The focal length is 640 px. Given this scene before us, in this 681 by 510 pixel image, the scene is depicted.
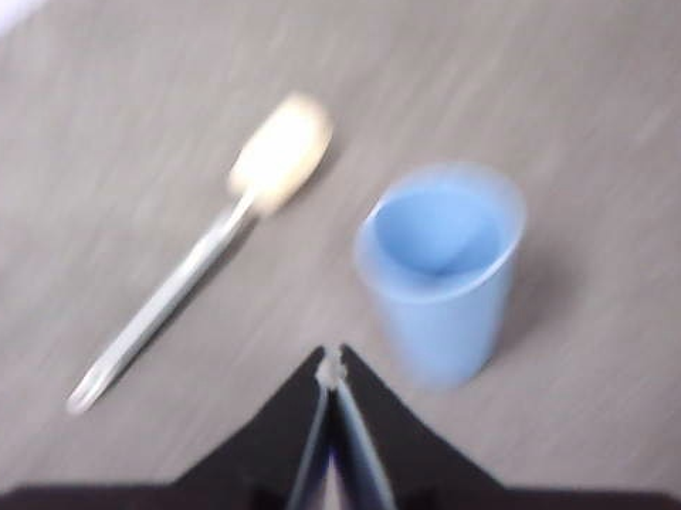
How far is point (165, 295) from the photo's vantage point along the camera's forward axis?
1.549 feet

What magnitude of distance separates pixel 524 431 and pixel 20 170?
0.535m

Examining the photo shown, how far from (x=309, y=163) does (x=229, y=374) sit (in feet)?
0.619

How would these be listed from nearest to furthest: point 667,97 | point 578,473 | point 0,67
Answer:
point 578,473 → point 667,97 → point 0,67

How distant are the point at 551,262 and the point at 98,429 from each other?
325 mm

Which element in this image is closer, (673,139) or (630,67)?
(673,139)

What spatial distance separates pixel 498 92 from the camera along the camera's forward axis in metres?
0.582

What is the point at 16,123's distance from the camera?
69.8 centimetres

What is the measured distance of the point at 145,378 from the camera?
44.5 centimetres

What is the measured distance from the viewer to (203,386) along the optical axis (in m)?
0.432

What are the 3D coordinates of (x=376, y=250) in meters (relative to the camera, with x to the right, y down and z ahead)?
(0.020, -0.003, 0.354)

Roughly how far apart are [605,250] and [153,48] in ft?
1.839

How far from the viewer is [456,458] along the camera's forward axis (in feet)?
0.290

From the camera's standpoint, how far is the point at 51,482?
405 millimetres

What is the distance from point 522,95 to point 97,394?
0.428m

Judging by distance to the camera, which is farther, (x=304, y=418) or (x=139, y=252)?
(x=139, y=252)

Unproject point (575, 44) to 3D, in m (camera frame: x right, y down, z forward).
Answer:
(0.222, -0.200, 0.606)

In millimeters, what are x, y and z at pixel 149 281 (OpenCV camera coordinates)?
(-151, 21, 504)

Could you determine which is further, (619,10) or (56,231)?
(619,10)

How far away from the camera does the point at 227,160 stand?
1.928 feet

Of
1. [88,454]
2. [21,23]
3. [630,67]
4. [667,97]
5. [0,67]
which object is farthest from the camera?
[21,23]

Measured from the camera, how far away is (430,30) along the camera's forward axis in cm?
66.8

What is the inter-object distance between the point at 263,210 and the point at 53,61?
0.423 meters
